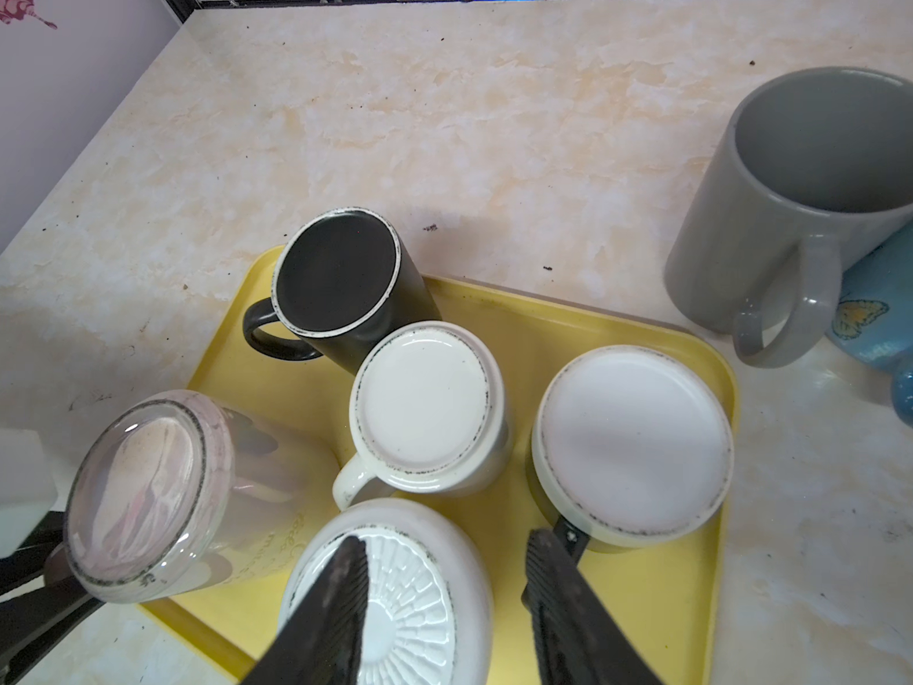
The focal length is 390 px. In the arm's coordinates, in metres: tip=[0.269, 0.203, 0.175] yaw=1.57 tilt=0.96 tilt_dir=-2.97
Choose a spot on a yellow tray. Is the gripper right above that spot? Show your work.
Yellow tray: pixel (655, 585)
Where the gripper would land: (505, 546)
Gap right in the picture ≈ 0.079 m
Gap up in the picture ≈ -0.018 m
Picture right, in the arm's axes = (cos(yaw), sin(yaw)) = (cos(1.57), sin(1.57)) = (0.001, 1.000)
Picture up, in the arm's axes = (-sin(yaw), cos(yaw)) = (-1.000, 0.001)
Move = gap right × picture right + gap up × picture up = 0.079 × (0.001, 1.000) + (-0.018) × (-1.000, 0.001) = (0.018, 0.079) m
Goal = tip + move = (0.269, 0.203) + (0.018, 0.079) = (0.287, 0.282) m
Distance to move = √(0.018² + 0.079²) = 0.081 m
Lined up (within 0.02 m)? 0.081 ≥ 0.02, so no
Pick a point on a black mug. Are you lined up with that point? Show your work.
Black mug: pixel (350, 291)
Where the gripper would land: (505, 546)
Gap right in the picture ≈ -0.064 m
Gap up in the picture ≈ 0.118 m
Picture right, in the arm's axes = (cos(yaw), sin(yaw)) = (cos(1.57), sin(1.57)) = (0.001, 1.000)
Picture up, in the arm's axes = (-sin(yaw), cos(yaw)) = (-1.000, 0.001)
Move = gap right × picture right + gap up × picture up = -0.064 × (0.001, 1.000) + 0.118 × (-1.000, 0.001) = (-0.118, -0.064) m
Goal = tip + move = (0.269, 0.203) + (-0.118, -0.064) = (0.151, 0.139) m
Distance to move = √((-0.118)² + (-0.064)²) = 0.134 m
Lined up (within 0.02 m)? 0.134 ≥ 0.02, so no
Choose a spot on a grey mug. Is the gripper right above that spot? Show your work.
Grey mug: pixel (840, 150)
Where the gripper would land: (505, 546)
Gap right in the picture ≈ 0.192 m
Gap up in the picture ≈ 0.166 m
Picture right, in the arm's axes = (cos(yaw), sin(yaw)) = (cos(1.57), sin(1.57)) = (0.001, 1.000)
Picture up, in the arm's axes = (-sin(yaw), cos(yaw)) = (-1.000, 0.001)
Move = gap right × picture right + gap up × picture up = 0.192 × (0.001, 1.000) + 0.166 × (-1.000, 0.001) = (-0.166, 0.192) m
Goal = tip + move = (0.269, 0.203) + (-0.166, 0.192) = (0.103, 0.395) m
Distance to move = √((-0.166)² + 0.192²) = 0.254 m
Lined up (within 0.02 m)? 0.254 ≥ 0.02, so no
